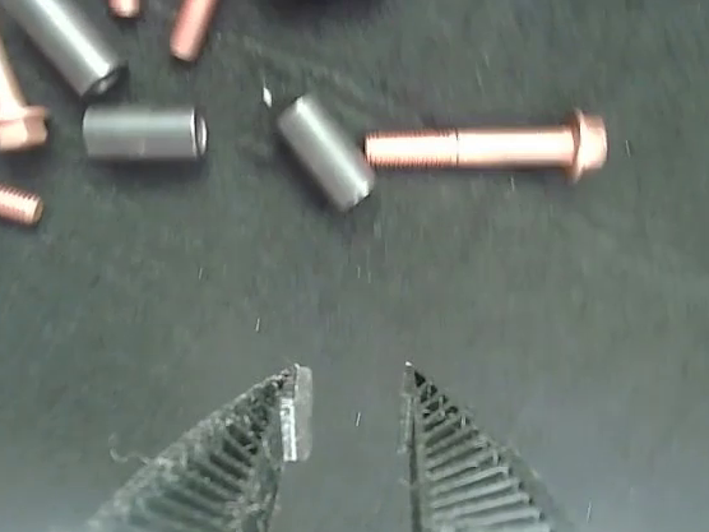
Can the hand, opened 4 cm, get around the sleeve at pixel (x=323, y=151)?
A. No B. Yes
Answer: B
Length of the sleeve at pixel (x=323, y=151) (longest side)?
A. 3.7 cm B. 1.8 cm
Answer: A
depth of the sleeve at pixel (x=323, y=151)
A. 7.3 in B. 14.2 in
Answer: A
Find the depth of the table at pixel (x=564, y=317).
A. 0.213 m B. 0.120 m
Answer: A
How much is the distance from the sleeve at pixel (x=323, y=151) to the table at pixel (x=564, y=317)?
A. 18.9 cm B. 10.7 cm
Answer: B
